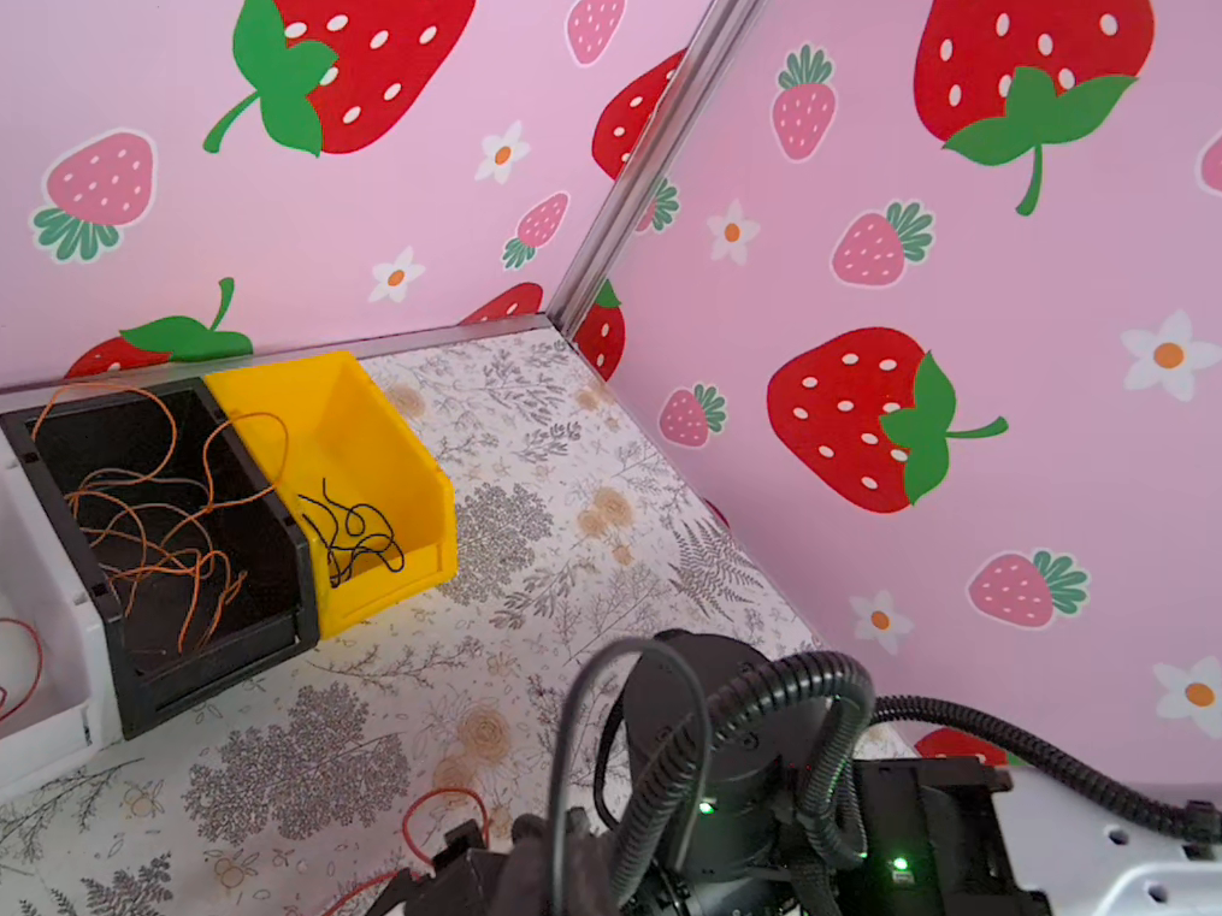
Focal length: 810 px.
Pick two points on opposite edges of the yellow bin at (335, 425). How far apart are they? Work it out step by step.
True span ≈ 18.7 cm
Edge pixels: (297, 361), (404, 599)
Span in pixels = √((404 - 297)² + (599 - 361)²) = 261 px
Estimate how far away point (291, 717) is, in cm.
50.7
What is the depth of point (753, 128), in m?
0.819
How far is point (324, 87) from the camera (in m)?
0.587
